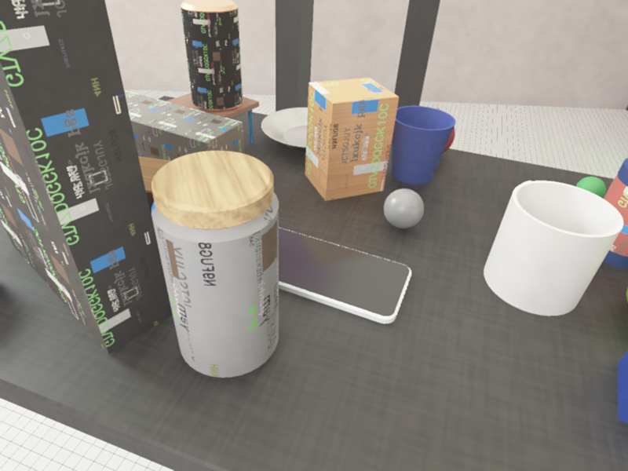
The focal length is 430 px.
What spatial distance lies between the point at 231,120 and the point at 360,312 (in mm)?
288

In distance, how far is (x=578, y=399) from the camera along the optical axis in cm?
31.7

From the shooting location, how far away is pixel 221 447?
27.6 centimetres

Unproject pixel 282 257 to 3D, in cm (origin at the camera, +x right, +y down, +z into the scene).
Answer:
(-3.0, 2.1, 41.6)

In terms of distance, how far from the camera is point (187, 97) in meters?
0.595

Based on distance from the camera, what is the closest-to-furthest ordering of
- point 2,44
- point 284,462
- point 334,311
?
point 2,44
point 284,462
point 334,311

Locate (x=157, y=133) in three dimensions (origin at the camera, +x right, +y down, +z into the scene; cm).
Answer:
(-17.9, -11.6, 49.7)

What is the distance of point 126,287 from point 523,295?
0.326 m

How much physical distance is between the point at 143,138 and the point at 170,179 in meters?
0.300

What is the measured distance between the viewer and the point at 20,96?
0.211 meters

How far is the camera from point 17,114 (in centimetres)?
21.7

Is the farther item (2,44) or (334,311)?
(334,311)

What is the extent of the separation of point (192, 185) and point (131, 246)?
0.286 feet

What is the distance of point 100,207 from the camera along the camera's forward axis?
0.269 meters

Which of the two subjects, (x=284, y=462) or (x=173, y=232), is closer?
(x=173, y=232)

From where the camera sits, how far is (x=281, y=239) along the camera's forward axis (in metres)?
0.438

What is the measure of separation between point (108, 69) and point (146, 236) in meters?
0.115

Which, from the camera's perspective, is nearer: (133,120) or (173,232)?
(173,232)

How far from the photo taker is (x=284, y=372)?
0.323 m

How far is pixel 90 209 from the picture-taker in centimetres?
26.5

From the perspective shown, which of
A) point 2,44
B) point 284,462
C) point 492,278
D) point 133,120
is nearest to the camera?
point 2,44

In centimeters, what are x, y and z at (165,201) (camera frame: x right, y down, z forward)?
(-8.0, -1.8, 23.3)

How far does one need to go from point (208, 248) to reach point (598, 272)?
1.301 feet
